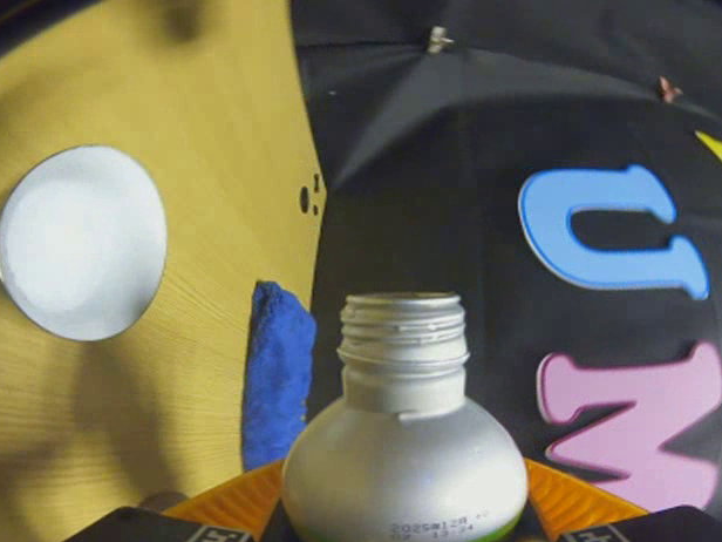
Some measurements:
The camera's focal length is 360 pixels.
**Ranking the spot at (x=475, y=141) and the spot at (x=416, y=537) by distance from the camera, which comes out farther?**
the spot at (x=475, y=141)

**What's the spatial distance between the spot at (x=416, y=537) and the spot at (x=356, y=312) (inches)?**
~2.7 in

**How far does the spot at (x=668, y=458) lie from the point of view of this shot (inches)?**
~10.8 in

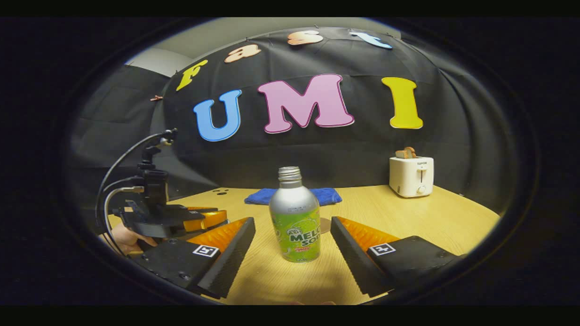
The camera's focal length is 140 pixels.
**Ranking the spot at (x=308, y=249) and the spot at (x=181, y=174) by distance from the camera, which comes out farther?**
the spot at (x=181, y=174)

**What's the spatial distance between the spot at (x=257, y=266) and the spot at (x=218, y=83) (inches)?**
~33.7 in

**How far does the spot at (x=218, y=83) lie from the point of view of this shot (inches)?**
~21.8 in

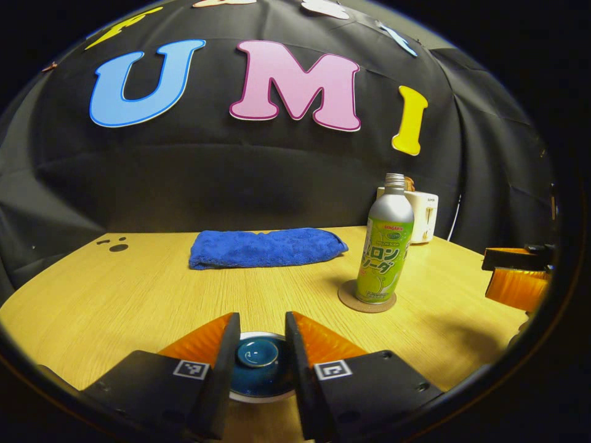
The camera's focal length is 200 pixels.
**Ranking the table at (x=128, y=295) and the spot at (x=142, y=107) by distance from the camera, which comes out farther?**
the spot at (x=142, y=107)

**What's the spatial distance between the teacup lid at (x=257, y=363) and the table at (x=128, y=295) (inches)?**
~10.6 in

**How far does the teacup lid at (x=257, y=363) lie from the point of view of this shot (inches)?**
~3.4 in

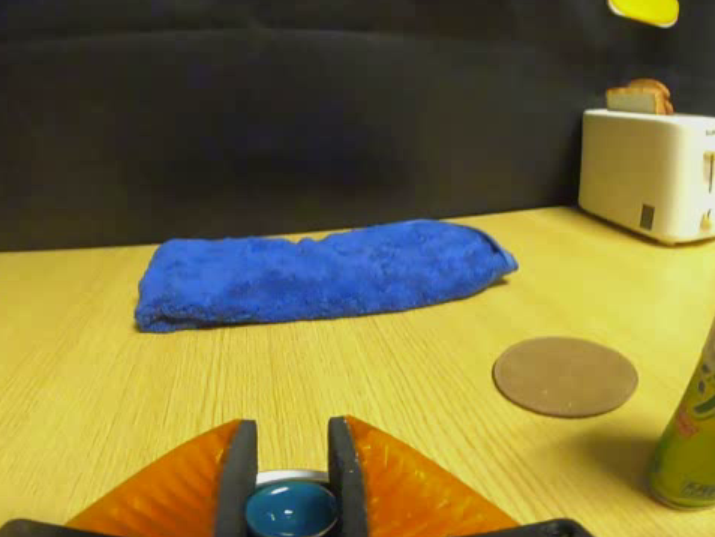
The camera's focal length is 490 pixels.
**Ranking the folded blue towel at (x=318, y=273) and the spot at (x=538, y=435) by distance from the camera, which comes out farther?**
the folded blue towel at (x=318, y=273)

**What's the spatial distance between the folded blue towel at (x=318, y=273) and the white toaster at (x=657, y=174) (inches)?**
~16.5 in

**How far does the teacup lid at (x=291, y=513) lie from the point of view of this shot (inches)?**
~4.2 in

